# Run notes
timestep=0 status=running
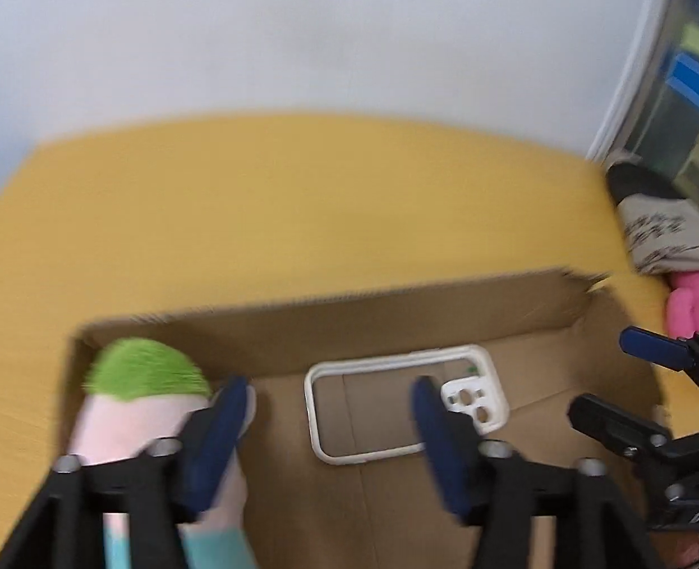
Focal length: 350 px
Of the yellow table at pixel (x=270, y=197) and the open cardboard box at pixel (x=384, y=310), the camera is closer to the open cardboard box.
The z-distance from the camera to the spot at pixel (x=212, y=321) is 19 cm.
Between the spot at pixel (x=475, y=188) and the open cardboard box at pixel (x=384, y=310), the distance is 32 cm.
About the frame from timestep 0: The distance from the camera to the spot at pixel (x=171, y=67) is 41 cm.
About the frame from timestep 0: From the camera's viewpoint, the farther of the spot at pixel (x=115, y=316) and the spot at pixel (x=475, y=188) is the spot at pixel (x=475, y=188).
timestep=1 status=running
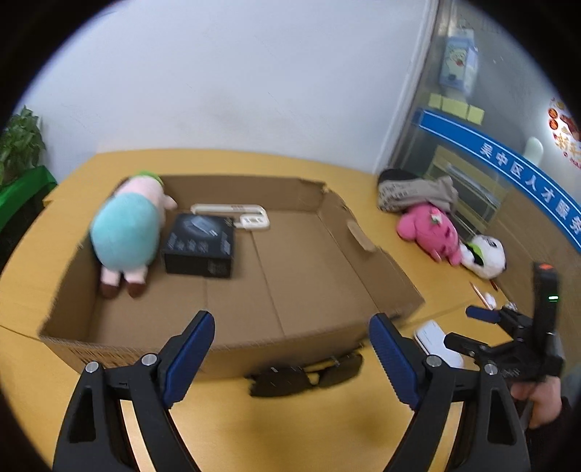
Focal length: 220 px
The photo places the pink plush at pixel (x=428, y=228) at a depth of 50 cm.
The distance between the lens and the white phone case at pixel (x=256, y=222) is 42 cm.
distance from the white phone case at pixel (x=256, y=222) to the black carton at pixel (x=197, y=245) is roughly 16 cm
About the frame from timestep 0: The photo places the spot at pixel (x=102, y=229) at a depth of 31 cm.
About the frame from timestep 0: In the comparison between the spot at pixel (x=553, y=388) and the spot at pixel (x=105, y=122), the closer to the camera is the spot at pixel (x=553, y=388).
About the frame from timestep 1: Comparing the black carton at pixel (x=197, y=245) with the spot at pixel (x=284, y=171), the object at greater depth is the spot at pixel (x=284, y=171).
